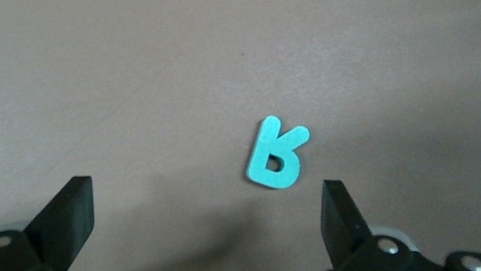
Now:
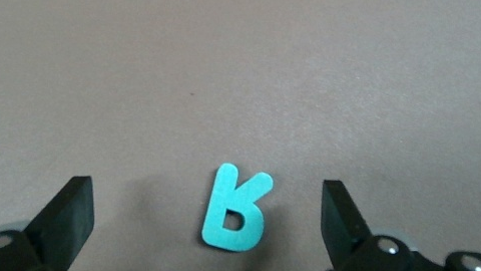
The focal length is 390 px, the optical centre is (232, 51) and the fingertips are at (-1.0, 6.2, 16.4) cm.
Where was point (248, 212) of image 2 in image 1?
[287, 157]
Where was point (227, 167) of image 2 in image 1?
[271, 119]
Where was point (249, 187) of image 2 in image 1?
[288, 137]
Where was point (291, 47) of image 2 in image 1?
[331, 18]
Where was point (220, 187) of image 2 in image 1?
[265, 135]
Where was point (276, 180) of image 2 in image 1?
[311, 133]
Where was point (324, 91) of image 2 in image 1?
[357, 60]
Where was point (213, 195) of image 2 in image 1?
[258, 141]
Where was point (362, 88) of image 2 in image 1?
[391, 60]
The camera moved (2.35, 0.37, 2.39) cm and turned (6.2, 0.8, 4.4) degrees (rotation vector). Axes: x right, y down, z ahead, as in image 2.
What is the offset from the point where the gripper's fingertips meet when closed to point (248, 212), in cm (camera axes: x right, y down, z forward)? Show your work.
In image 1: (287, 157)
Lens distortion: small
Corrected for the turn = (287, 157) rotated by (-6.2, -0.8, -4.4) degrees = (293, 199)
Disparity in x = 293 - 248 = 45 px
Pixels from centre = 293 - 232 = 61 px
Depth = (focal length × move right - pixels from centre × move ahead) / disparity = (390 × 2.35 - 61 × 2.39) / 45 = (916.5 - 145.79) / 45 = 770.71 / 45 = 17.1 cm
Right of the camera = (x - centre x) × depth / focal length = (248 - 232) × 17.1 / 390 = 0.7 cm
Down from the camera = (y - centre y) × depth / focal length = (212 - 51) × 17.1 / 390 = 7.1 cm
Offset = (right, down, depth) - fingertips = (0.7, 7.1, 17.1) - (-1.0, 6.2, 16.4) = (1.7, 0.9, 0.7) cm
Is that point where the fingertips would close? maybe
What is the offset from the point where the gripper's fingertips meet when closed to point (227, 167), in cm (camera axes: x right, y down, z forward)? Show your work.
In image 1: (271, 119)
Lens distortion: small
Corrected for the turn = (271, 119) rotated by (-6.2, -0.8, -4.4) degrees = (273, 160)
Disparity in x = 273 - 227 = 46 px
Pixels from centre = 273 - 232 = 41 px
Depth = (focal length × move right - pixels from centre × move ahead) / disparity = (390 × 2.35 - 41 × 2.39) / 46 = (916.5 - 97.99) / 46 = 818.51 / 46 = 17.8 cm
Right of the camera = (x - centre x) × depth / focal length = (227 - 232) × 17.8 / 390 = -0.2 cm
Down from the camera = (y - centre y) × depth / focal length = (167 - 51) × 17.8 / 390 = 5.3 cm
Offset = (right, down, depth) - fingertips = (-0.2, 5.3, 17.8) - (-1.0, 6.2, 16.4) = (0.8, -0.9, 1.4) cm
Is that point where the fingertips would close? maybe
